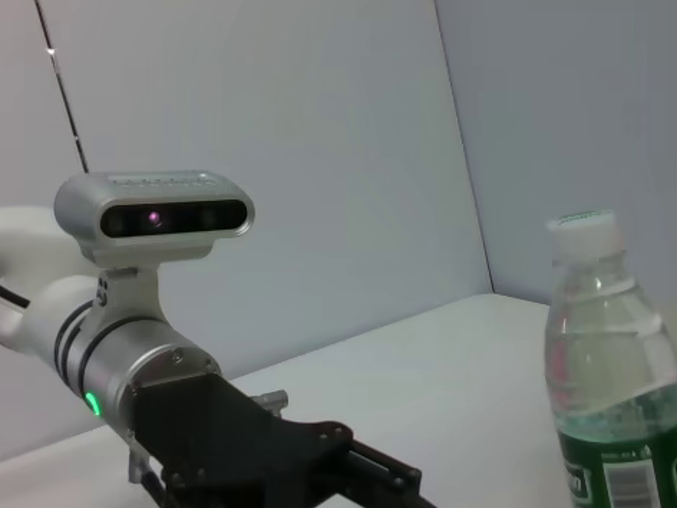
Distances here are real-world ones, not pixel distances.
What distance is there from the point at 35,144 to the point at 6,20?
111 millimetres

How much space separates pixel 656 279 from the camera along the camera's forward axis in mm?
734

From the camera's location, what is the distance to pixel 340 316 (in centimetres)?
93.5

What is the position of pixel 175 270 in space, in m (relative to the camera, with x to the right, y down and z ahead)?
(-0.161, 0.016, 0.864)

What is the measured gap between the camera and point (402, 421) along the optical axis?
0.682 metres

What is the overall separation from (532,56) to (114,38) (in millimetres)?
391

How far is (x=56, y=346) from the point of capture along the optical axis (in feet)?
1.620

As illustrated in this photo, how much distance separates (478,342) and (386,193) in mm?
201

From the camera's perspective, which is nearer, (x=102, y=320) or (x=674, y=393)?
(x=674, y=393)

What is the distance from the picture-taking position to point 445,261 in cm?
97.5

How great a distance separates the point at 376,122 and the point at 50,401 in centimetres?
42.7

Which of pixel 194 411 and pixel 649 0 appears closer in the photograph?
pixel 194 411

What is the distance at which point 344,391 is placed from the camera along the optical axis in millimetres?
780

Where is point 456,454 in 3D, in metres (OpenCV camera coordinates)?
(0.082, 0.138, 0.605)

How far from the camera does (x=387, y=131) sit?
0.928 m

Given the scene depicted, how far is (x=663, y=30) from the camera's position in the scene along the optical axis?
64.6 centimetres

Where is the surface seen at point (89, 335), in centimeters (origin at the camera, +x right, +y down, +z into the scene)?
(-13.2, 4.3, 46.9)

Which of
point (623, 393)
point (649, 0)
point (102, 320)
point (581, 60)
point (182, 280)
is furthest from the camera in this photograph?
point (182, 280)

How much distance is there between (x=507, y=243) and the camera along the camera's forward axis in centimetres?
93.8

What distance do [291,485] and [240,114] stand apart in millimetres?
564

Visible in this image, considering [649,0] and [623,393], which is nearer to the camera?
[623,393]

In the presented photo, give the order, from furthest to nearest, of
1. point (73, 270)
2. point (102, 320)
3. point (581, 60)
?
1. point (581, 60)
2. point (73, 270)
3. point (102, 320)

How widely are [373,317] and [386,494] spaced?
1.911 feet
